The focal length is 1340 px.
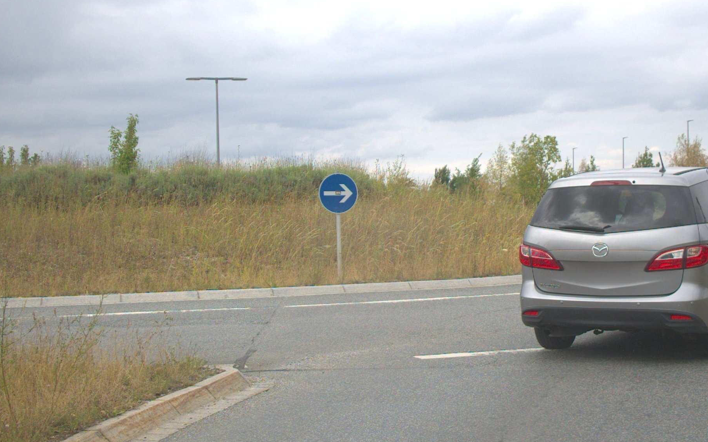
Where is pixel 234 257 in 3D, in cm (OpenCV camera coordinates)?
(-188, 57, 2101)

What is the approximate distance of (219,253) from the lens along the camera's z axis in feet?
69.6

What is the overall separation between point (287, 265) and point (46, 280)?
12.7 feet

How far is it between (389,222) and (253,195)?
3236mm

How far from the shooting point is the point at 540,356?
438 inches

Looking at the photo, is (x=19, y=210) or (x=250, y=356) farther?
(x=19, y=210)

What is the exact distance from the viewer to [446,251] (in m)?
22.2

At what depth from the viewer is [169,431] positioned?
27.5 ft

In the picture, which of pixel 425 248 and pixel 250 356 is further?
pixel 425 248

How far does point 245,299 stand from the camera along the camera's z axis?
1744 cm

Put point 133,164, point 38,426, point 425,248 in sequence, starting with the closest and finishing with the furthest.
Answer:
1. point 38,426
2. point 425,248
3. point 133,164

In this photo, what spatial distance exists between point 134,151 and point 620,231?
61.2 feet

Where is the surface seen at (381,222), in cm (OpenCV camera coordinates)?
(48, 3, 2325)

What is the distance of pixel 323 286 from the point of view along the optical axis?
1864 cm

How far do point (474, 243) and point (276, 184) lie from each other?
5155 mm

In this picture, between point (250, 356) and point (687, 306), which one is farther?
point (250, 356)

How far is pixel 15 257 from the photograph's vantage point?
2087 centimetres

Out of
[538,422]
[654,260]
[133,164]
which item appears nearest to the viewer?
[538,422]

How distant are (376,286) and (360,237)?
3962 millimetres

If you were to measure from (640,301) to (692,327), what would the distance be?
1.49 ft

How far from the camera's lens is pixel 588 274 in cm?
1084

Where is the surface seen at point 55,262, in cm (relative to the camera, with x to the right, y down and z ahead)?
(-458, 63, 2053)

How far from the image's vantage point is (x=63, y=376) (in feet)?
29.3
